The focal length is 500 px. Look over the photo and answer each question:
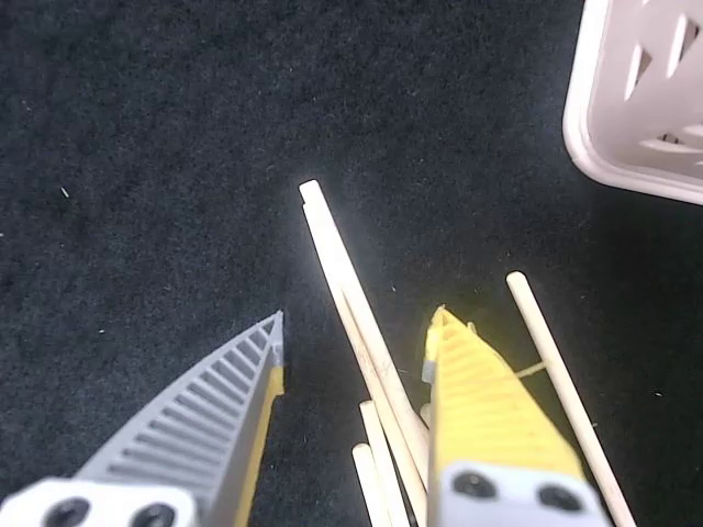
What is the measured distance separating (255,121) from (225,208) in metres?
0.029

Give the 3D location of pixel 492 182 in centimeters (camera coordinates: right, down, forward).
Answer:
(5.0, -2.4, 16.3)

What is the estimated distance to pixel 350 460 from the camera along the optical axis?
6.28 inches

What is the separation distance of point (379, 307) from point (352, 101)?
2.64 inches

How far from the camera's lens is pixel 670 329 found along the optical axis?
0.538ft

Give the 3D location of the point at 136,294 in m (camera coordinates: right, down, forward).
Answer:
(-0.064, 0.012, 0.158)

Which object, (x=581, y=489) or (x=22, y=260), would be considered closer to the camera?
(x=581, y=489)

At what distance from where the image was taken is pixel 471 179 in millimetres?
162

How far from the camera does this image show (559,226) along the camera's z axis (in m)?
0.163

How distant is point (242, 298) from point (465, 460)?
0.096 m

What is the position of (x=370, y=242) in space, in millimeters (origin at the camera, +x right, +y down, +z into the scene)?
(10, -5, 161)

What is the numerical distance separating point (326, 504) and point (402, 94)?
133 mm

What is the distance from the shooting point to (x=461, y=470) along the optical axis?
78 mm

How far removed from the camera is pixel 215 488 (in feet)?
0.269

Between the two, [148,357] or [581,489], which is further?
[148,357]

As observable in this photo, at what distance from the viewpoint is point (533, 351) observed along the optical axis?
0.162 metres

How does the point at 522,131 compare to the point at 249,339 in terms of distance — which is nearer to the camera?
the point at 249,339

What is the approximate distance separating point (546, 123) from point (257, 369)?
12.1cm

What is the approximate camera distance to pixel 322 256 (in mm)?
159

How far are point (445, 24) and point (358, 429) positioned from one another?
134 millimetres

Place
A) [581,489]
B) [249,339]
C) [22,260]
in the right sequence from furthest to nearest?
1. [22,260]
2. [249,339]
3. [581,489]

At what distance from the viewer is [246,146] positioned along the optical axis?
0.523 feet

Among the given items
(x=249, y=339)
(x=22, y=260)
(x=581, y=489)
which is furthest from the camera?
(x=22, y=260)
